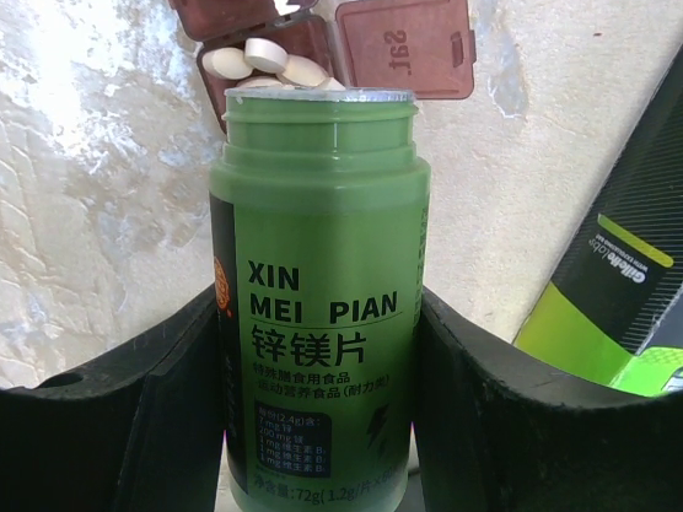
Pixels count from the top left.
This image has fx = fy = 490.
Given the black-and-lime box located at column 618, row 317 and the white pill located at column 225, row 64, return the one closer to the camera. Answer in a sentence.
Comparing the black-and-lime box located at column 618, row 317 with the white pill located at column 225, row 64, the nearer to the camera is the white pill.
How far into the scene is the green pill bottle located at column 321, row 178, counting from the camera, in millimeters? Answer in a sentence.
Along the camera's viewing axis, the green pill bottle located at column 321, row 178 is 87 mm out.
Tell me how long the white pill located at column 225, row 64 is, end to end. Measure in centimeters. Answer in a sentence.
In the real world, the longest dimension of the white pill located at column 225, row 64 is about 1.2 cm.
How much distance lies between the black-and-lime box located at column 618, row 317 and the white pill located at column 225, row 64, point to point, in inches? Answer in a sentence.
The direct distance between the black-and-lime box located at column 618, row 317 and the white pill located at column 225, row 64 works out to 6.9 in.
